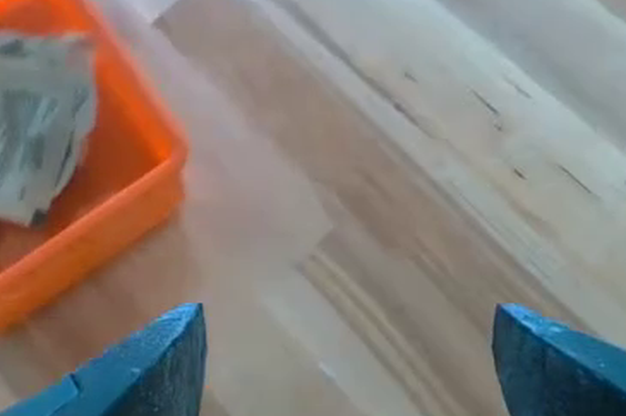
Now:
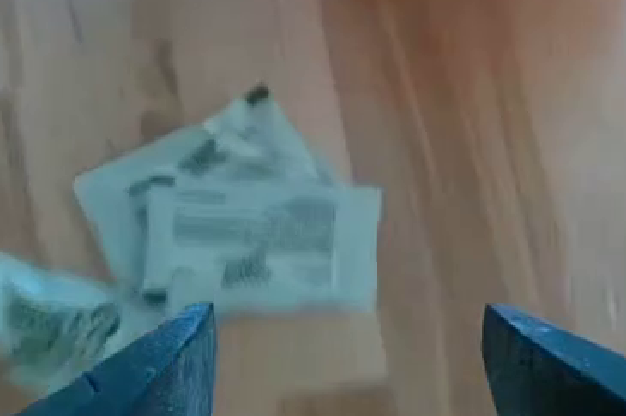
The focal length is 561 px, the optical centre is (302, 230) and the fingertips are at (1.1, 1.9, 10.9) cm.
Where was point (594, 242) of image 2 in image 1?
[261, 412]
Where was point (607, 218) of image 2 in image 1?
[261, 389]
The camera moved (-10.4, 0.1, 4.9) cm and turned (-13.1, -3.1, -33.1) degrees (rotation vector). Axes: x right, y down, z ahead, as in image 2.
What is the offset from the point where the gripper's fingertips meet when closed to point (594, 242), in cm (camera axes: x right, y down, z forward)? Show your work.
In image 1: (261, 412)
Lens distortion: small
Corrected for the turn = (261, 412) rotated by (13.1, 3.1, 33.1) degrees = (238, 243)
Parallax in x = 238 - 594 = -356 px
Pixels from centre = 238 - 302 = -64 px
Depth = (focal length · move right - pixels from centre · move ahead) / parallax = (561 · (-10.4) - (-64) · 4.9) / (-356) = (-5834.4 - (-313.6)) / (-356) = -5520.8 / (-356) = 15.5 cm
Right of the camera = (x - centre x) · depth / focal length = (594 - 302) · 15.5 / 561 = 8.1 cm
Down from the camera = (y - centre y) · depth / focal length = (242 - 230) · 15.5 / 561 = 0.3 cm
Offset = (right, down, depth) - fingertips = (8.1, 0.3, 15.5) - (1.1, 1.9, 10.9) = (7.0, -1.6, 4.6) cm
Between the fingers? no
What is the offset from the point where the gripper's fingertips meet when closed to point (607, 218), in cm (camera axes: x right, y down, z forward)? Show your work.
In image 1: (261, 389)
Lens distortion: small
Corrected for the turn = (261, 389) rotated by (13.1, 3.1, 33.1) degrees = (249, 225)
Parallax in x = 249 - 607 = -358 px
Pixels from centre = 249 - 302 = -53 px
Depth = (focal length · move right - pixels from centre · move ahead) / parallax = (561 · (-10.4) - (-53) · 4.9) / (-358) = (-5834.4 - (-259.7)) / (-358) = -5574.7 / (-358) = 15.6 cm
Right of the camera = (x - centre x) · depth / focal length = (607 - 302) · 15.6 / 561 = 8.5 cm
Down from the camera = (y - centre y) · depth / focal length = (218 - 230) · 15.6 / 561 = -0.3 cm
Offset = (right, down, depth) - fingertips = (8.5, -0.3, 15.6) - (1.1, 1.9, 10.9) = (7.4, -2.2, 4.7) cm
Between the fingers? no
